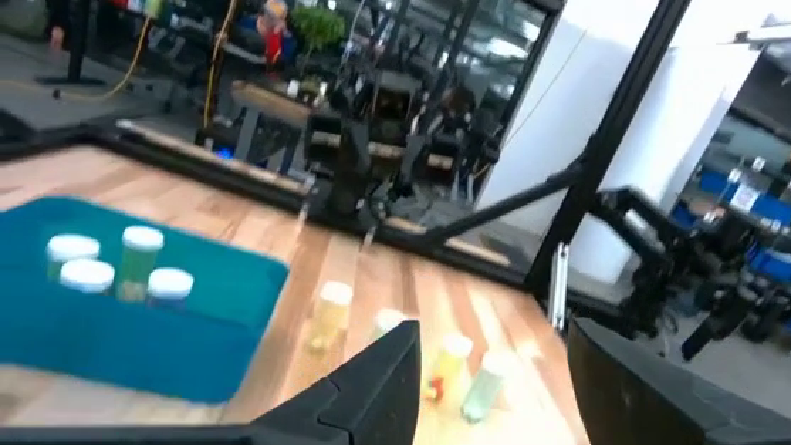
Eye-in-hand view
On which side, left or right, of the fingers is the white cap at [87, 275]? left
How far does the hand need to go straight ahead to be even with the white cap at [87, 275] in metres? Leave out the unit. 0.171
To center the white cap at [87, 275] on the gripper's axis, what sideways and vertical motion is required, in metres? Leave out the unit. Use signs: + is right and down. (-0.246, 0.052)
